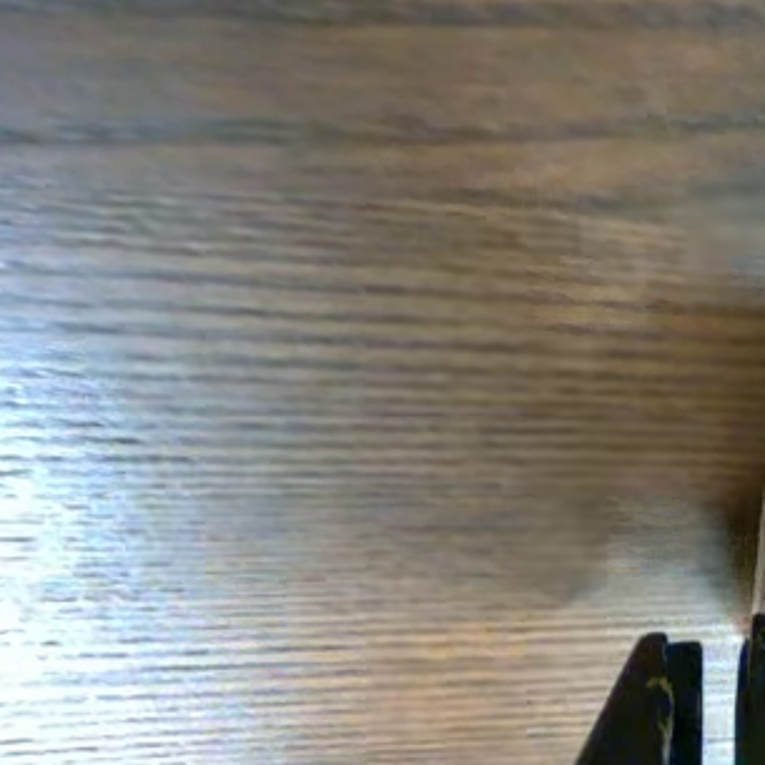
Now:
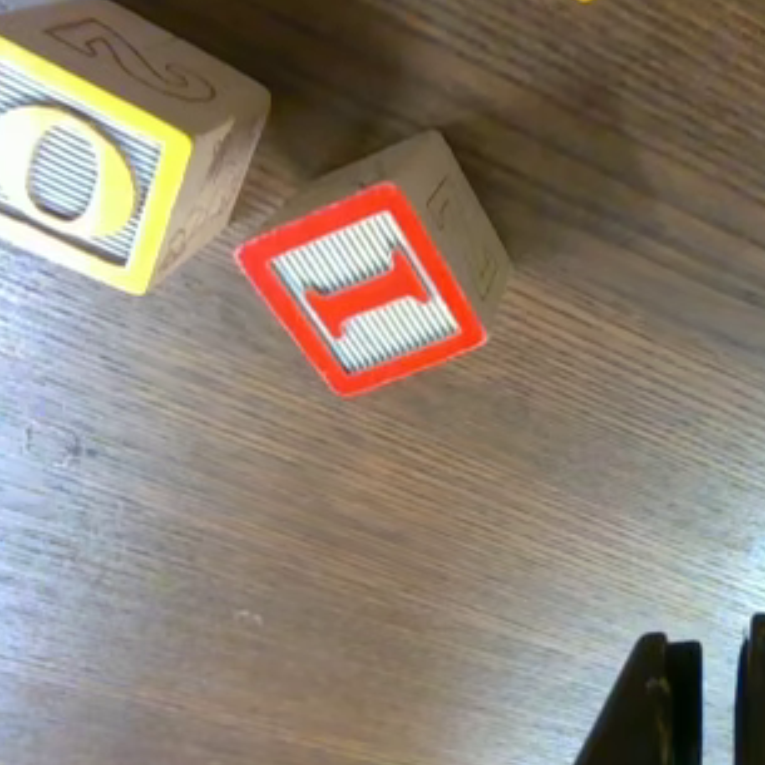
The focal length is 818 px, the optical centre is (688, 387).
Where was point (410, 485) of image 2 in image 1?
out of view
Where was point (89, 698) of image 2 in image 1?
out of view
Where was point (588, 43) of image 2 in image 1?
out of view
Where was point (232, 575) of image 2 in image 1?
out of view
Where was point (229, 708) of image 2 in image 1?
out of view
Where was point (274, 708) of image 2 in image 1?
out of view
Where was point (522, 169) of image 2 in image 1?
out of view
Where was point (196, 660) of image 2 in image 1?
out of view
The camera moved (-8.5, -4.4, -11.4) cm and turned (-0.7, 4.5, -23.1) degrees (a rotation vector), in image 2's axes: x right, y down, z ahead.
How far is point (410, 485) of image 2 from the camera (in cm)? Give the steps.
Match in image 1: out of view, so can't triangulate
Depth ≈ 18.7 cm
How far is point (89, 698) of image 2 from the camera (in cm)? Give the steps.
Match in image 1: out of view, so can't triangulate
Depth ≈ 22.2 cm
